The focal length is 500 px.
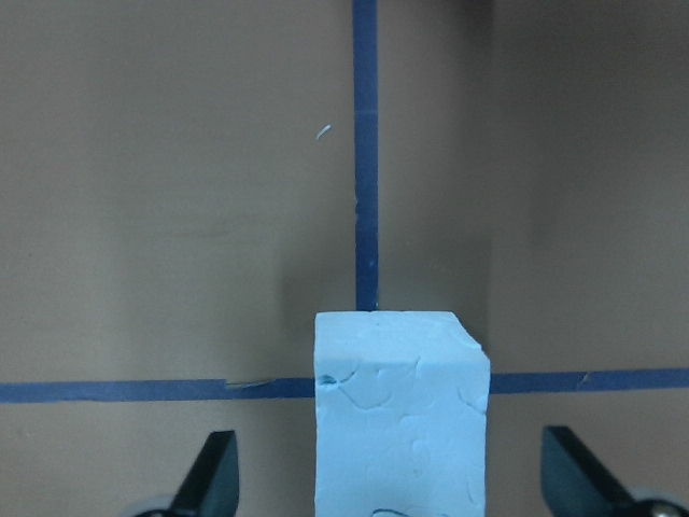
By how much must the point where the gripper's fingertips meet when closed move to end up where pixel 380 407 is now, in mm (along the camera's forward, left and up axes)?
(6, 1, 9)

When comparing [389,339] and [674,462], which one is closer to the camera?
[389,339]

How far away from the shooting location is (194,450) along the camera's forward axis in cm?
23.3

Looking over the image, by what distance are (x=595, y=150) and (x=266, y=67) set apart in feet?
0.465

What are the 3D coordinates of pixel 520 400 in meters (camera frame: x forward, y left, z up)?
(0.231, -0.080, -0.065)

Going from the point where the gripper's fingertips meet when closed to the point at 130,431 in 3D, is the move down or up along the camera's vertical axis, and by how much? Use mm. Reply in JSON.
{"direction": "down", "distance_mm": 21}

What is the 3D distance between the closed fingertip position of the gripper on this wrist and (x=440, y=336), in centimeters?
4.6

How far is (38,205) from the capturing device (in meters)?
0.211

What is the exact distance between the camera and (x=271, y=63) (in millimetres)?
202

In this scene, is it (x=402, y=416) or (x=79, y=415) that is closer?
(x=402, y=416)

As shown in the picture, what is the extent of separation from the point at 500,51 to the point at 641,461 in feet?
0.660

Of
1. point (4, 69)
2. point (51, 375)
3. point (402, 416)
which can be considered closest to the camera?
point (402, 416)

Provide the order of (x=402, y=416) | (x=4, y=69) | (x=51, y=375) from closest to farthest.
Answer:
1. (x=402, y=416)
2. (x=4, y=69)
3. (x=51, y=375)

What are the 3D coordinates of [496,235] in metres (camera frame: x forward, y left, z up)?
(0.217, -0.065, 0.011)

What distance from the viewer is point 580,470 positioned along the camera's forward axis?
0.119m

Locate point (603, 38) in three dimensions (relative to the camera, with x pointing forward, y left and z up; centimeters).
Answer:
(20.3, -10.4, 9.1)

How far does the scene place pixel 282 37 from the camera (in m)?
0.200

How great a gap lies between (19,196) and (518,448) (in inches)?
9.80

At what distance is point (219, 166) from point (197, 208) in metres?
0.020

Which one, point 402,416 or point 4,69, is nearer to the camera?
point 402,416

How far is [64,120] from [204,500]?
167 millimetres

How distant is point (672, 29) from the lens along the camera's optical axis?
0.666 feet

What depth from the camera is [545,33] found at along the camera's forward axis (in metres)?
0.202

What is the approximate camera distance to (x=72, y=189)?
210 mm

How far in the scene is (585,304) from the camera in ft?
0.734

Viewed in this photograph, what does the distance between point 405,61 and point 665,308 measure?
0.159m

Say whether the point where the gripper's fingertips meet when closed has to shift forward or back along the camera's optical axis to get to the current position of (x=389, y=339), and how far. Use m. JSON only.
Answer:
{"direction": "forward", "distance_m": 0.024}
